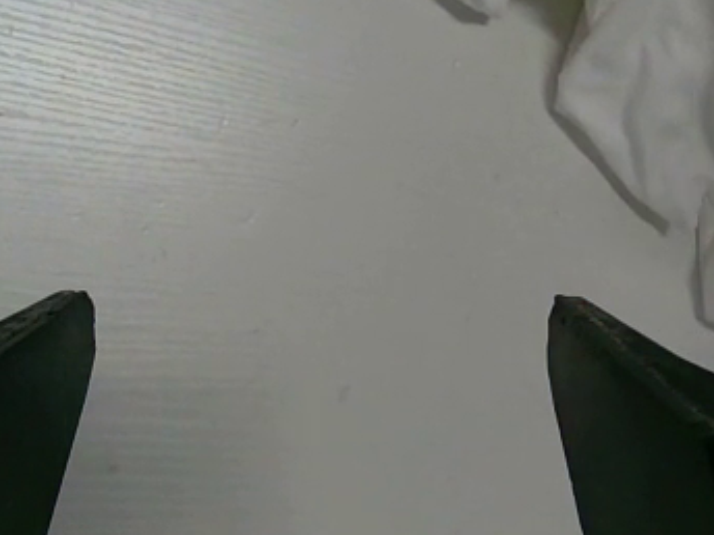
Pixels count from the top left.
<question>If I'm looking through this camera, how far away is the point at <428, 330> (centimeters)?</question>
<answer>About 36.0 centimeters from the camera.</answer>
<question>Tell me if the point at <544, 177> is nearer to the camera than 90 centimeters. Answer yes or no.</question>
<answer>Yes</answer>
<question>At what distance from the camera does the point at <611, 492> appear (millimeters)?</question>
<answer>About 117 millimeters from the camera.</answer>
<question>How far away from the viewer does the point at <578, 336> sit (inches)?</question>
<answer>Roughly 5.2 inches from the viewpoint.</answer>
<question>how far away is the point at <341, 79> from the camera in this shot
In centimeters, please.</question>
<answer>Close to 33.1 centimeters.</answer>
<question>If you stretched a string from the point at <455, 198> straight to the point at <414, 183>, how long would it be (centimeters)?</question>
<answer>About 2.3 centimeters, straight-line.</answer>
